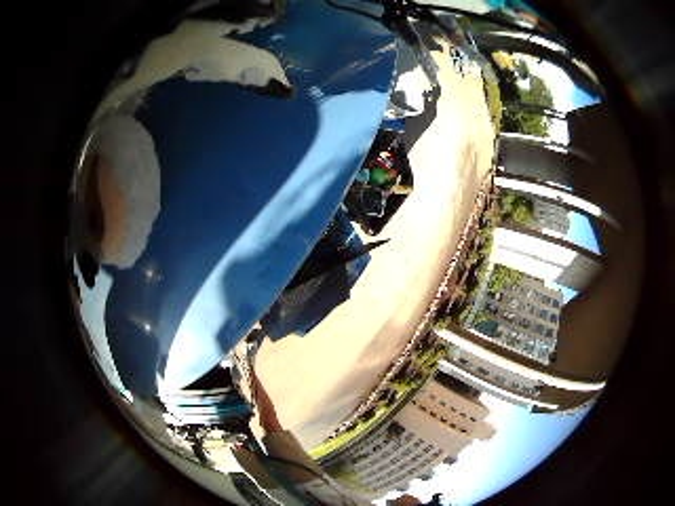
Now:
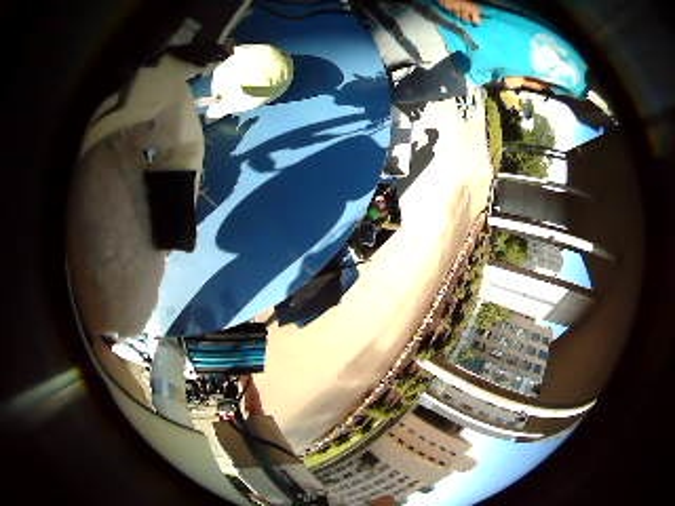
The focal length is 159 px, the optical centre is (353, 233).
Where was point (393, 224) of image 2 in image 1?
[404, 187]
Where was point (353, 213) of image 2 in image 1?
[348, 139]
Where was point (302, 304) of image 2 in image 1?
[298, 309]
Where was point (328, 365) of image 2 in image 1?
[346, 351]
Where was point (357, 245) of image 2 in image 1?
[363, 218]
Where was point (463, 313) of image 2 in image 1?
[476, 278]
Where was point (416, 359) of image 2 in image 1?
[433, 328]
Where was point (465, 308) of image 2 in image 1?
[477, 273]
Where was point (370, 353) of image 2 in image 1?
[388, 330]
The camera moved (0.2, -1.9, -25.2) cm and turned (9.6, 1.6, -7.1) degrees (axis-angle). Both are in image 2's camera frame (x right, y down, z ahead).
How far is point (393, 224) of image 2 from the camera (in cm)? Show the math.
Match in image 1: (404, 187)
Lens distortion: small
Corrected for the turn = (404, 187) rotated by (-9.6, -1.6, 7.1) degrees = (401, 221)
Shift in x = 401 - 393 = 8 px, too small to triangulate
Depth ≈ 128.6 cm
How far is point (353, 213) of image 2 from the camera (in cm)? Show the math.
Match in image 1: (348, 139)
Lens distortion: too large to triangulate
Depth ≈ 41.1 cm
